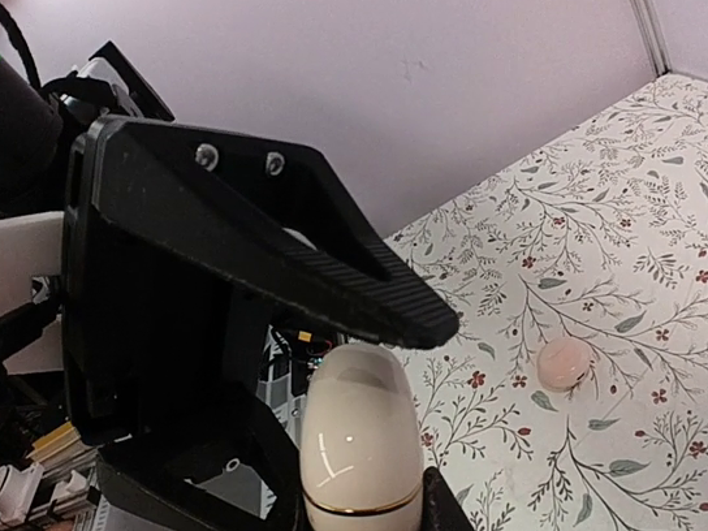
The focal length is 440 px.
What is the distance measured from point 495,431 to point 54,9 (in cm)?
83.8

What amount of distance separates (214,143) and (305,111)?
603 millimetres

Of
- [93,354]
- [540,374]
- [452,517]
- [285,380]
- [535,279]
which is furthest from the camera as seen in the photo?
[285,380]

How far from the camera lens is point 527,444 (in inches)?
13.07

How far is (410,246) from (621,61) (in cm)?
53.5

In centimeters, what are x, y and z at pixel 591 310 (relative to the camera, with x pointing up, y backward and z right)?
(-4.5, -39.1, 23.3)

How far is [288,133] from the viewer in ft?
2.22

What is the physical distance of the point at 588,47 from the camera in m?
0.64

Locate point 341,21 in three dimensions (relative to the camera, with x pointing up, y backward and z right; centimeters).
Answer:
(36.6, -59.8, -1.9)

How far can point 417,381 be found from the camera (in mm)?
458

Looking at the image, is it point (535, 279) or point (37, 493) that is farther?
point (37, 493)

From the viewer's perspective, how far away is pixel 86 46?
0.56m

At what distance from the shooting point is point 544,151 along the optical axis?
0.65 m

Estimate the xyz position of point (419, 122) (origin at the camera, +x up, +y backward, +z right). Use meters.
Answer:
(0.231, -0.691, 0.107)

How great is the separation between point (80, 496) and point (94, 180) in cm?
78.7

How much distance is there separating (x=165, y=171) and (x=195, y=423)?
93mm

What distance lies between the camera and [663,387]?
11.43 inches

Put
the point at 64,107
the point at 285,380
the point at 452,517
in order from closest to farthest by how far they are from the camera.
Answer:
the point at 452,517 → the point at 64,107 → the point at 285,380

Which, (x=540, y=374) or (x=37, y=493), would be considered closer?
(x=540, y=374)

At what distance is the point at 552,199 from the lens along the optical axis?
1.807 ft

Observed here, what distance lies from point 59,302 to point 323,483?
10.0 cm

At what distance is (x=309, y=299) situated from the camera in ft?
0.25
